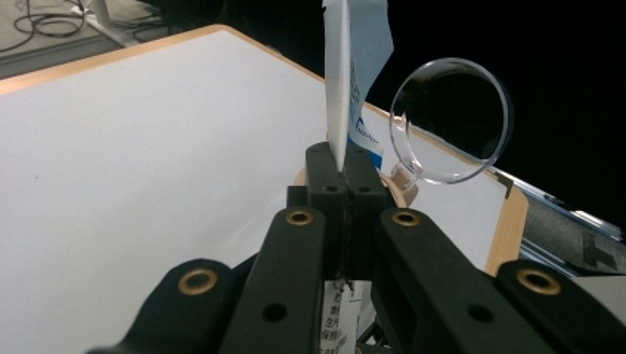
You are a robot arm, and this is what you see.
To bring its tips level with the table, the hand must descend 17.9 centimetres.
